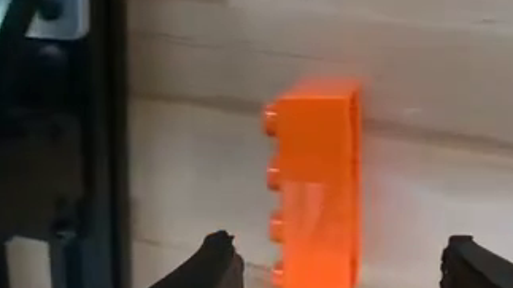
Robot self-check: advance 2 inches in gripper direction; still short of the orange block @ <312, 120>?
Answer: no
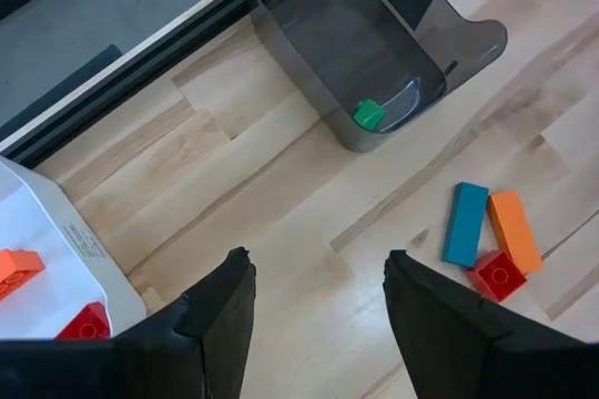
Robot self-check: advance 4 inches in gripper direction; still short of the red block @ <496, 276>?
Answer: yes
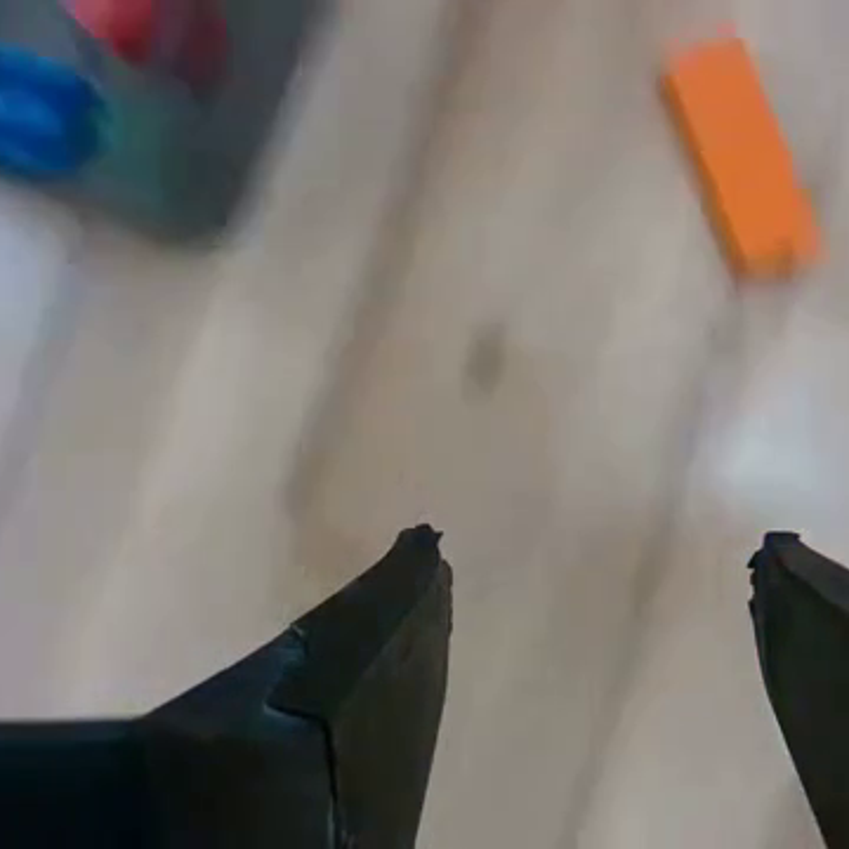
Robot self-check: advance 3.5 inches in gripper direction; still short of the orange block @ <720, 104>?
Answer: yes
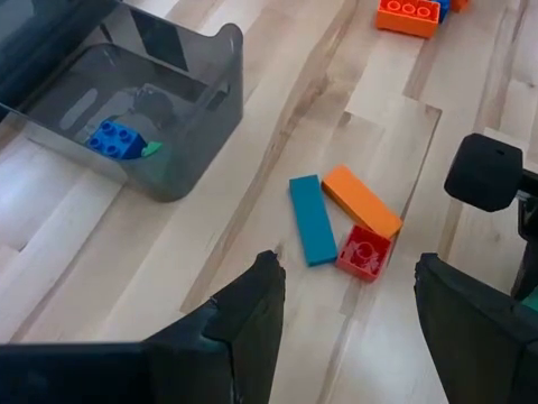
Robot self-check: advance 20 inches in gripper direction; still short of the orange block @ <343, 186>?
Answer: no
